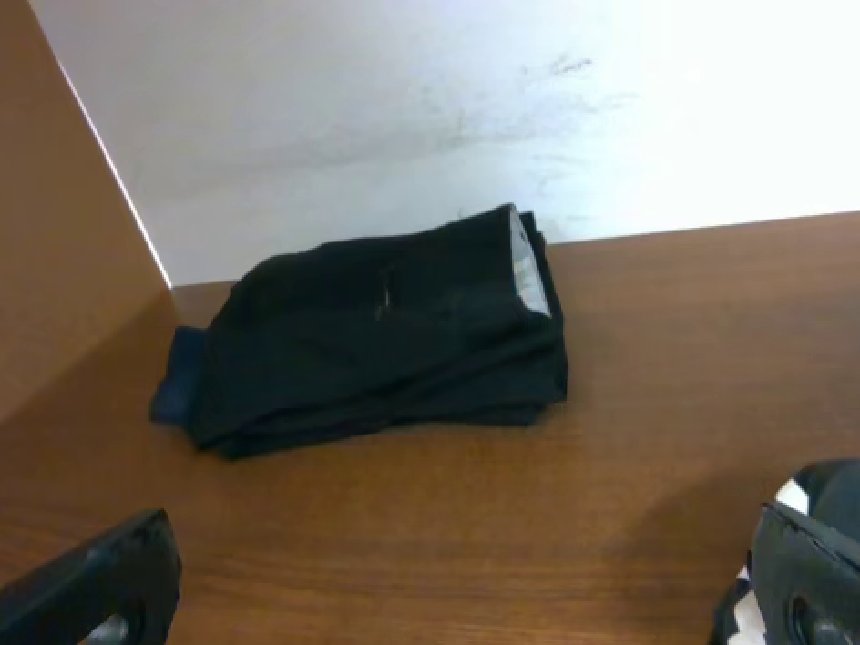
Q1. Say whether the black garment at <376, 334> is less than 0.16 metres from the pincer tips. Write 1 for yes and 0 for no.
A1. 0

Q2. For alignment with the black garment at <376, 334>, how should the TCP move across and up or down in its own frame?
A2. left 0.063 metres, down 0.108 metres

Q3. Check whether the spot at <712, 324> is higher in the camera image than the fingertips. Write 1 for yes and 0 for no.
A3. 1

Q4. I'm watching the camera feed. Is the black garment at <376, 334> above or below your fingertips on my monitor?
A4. above

